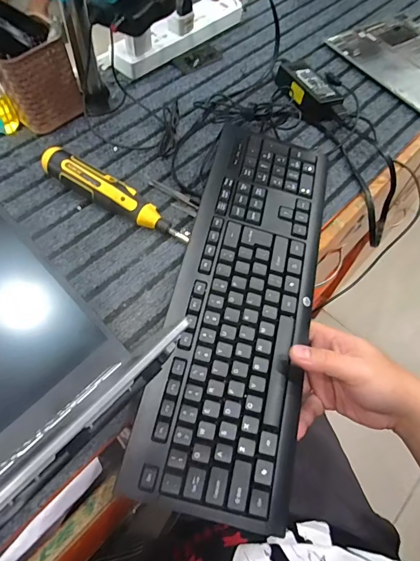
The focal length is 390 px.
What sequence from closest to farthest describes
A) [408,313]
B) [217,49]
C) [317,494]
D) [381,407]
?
[381,407], [317,494], [217,49], [408,313]

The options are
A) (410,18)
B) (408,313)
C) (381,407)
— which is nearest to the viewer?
(381,407)

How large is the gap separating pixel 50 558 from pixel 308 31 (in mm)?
829

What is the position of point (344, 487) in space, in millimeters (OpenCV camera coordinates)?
(177, 273, 516)

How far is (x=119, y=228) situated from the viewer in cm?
46.6

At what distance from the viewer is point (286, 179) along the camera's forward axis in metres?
0.49

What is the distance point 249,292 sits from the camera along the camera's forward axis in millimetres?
412

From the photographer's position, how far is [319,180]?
506 millimetres

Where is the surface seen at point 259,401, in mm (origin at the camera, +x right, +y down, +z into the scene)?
(46, 113, 365)

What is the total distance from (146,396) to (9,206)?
0.29m

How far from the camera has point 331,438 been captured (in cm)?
56.7

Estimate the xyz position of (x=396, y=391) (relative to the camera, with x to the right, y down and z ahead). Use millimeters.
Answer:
(169, 101, 356)

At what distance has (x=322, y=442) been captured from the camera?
0.54 m

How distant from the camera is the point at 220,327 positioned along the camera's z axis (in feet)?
1.28

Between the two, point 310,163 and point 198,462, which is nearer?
point 198,462

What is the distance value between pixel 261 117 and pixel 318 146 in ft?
0.30

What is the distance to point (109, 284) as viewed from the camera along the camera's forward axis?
1.409ft

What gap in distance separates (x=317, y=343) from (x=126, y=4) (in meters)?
0.44

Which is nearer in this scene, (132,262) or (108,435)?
(108,435)

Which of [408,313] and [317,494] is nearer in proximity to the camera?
[317,494]

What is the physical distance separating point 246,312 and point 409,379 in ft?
0.54

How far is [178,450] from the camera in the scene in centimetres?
33.7

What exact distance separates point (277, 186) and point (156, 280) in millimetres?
189
